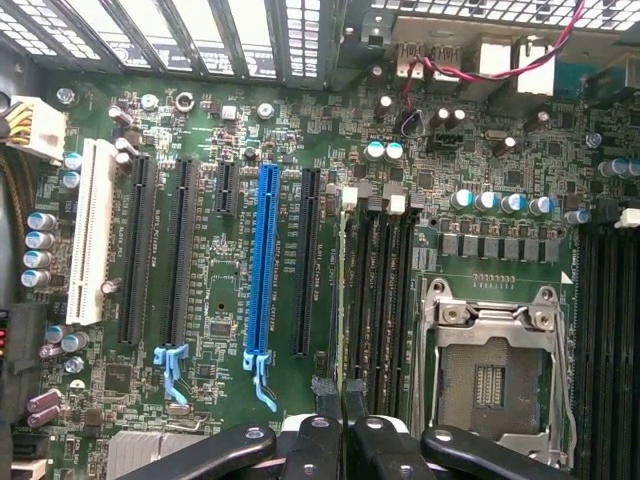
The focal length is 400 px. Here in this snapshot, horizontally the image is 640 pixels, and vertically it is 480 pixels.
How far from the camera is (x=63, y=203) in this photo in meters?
0.193

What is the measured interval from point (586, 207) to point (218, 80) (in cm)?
20.0

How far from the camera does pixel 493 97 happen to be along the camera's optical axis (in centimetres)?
19.4

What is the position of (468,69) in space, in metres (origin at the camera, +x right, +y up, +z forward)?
(0.072, 0.084, 0.187)

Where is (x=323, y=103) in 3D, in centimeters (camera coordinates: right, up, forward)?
(0.2, 7.2, 20.1)

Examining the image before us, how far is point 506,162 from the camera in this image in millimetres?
203

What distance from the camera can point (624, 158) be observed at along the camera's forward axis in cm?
20.5

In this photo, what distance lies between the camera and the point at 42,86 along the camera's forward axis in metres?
0.195

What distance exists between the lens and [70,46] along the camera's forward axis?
17.5 centimetres

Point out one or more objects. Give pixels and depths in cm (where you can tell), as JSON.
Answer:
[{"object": "ram", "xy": [341, 300]}, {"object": "open processor socket", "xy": [489, 370], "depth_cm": 19.4}, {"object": "green motherboard", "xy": [209, 130], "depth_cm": 19.8}]

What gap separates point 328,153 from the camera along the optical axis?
0.200m

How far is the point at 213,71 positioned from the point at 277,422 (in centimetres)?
17.4

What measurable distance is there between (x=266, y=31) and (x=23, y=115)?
112 mm

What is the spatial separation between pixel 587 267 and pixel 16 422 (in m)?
0.292

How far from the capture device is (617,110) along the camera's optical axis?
20.6cm

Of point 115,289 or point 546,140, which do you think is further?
point 546,140
